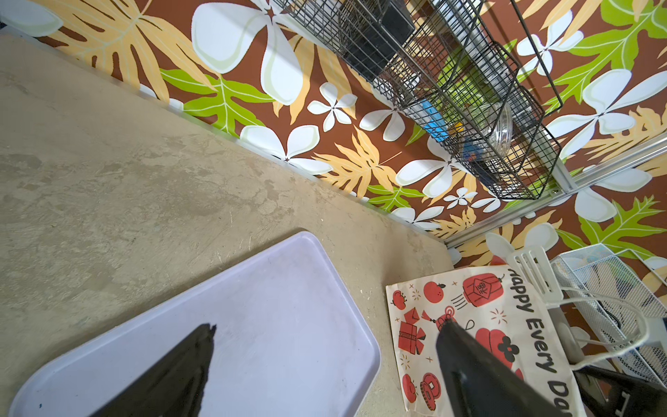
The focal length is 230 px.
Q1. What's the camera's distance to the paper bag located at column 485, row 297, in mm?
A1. 368

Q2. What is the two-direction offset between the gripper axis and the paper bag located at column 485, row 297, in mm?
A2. right by 243 and down by 200

